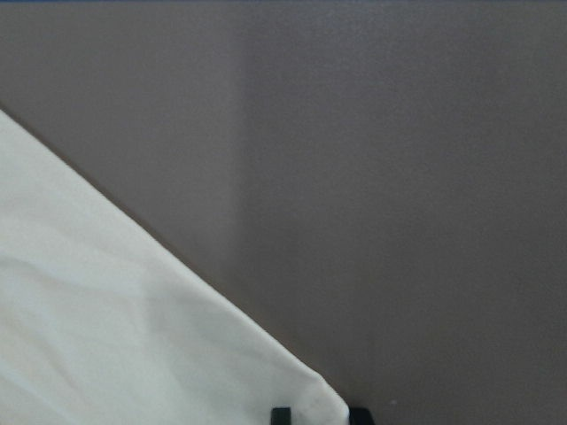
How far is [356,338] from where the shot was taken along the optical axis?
6.05 inches

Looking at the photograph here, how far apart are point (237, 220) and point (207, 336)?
4.4cm

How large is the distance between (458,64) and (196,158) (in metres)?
0.10

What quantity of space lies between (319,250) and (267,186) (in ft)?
0.10

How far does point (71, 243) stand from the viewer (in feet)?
0.52

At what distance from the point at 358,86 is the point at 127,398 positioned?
0.483 feet

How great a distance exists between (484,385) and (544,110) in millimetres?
101

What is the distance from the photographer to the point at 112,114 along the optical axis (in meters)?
0.16

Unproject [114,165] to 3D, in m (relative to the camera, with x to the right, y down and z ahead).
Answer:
(-0.067, -0.018, 0.163)

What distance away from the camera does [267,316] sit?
15.7 centimetres

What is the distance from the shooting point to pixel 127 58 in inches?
6.32

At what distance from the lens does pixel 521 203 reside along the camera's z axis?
146 millimetres

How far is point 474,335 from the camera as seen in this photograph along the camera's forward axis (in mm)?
149

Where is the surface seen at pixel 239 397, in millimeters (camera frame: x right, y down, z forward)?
(-17, 69, 151)

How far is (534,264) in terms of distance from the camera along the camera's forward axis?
0.15 m

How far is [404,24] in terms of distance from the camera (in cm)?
14.9

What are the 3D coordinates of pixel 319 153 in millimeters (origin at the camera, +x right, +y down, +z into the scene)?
(13, -22, 153)

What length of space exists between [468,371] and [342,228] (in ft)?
0.23
